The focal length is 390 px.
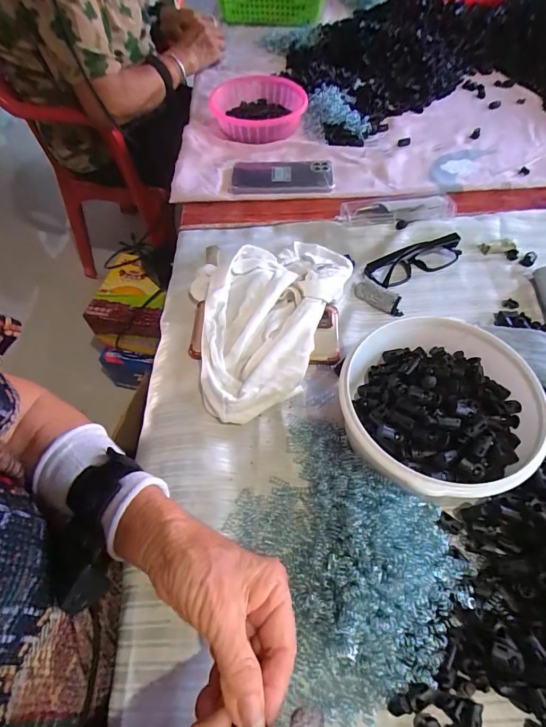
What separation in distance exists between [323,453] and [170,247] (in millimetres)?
636

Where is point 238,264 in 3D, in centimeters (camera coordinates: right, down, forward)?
(-4.2, -12.3, 47.9)

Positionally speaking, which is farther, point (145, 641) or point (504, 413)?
point (504, 413)

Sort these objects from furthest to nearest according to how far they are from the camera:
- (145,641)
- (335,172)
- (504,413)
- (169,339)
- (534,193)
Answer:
1. (335,172)
2. (534,193)
3. (169,339)
4. (504,413)
5. (145,641)

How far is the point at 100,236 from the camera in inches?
35.71

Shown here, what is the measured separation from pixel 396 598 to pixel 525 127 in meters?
0.831

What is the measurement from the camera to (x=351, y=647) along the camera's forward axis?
0.269 metres

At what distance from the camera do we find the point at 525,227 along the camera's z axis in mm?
549

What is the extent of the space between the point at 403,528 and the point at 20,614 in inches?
10.63

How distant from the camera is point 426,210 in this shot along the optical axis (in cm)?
55.7

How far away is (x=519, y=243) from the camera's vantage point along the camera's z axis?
52.9 centimetres

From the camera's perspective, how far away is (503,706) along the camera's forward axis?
10.41 inches

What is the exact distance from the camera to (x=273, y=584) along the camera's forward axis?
24.6 cm

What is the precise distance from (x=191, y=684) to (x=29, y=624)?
118mm

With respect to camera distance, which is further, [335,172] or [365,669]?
[335,172]

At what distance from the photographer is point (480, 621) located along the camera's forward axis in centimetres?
27.8

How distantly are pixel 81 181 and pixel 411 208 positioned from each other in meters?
0.699

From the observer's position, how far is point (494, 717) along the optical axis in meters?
0.261

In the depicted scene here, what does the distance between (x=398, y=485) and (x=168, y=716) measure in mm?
231

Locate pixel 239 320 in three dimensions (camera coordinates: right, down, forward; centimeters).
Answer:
(-3.8, -4.8, 43.7)

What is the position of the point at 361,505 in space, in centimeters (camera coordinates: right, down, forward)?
(7.2, 11.5, 31.3)

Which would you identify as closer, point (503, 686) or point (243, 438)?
point (503, 686)

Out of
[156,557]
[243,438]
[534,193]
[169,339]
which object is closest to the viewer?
[156,557]
